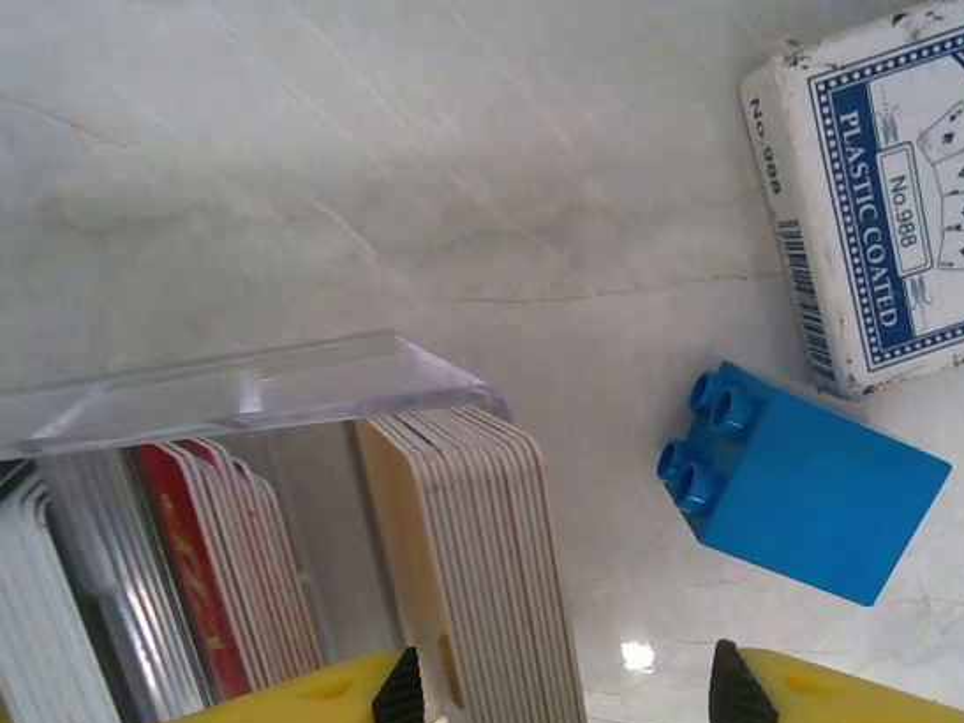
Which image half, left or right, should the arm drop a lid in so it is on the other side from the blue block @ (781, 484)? left
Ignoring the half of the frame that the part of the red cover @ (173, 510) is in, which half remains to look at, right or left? right
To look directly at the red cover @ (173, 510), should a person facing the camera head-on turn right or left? right
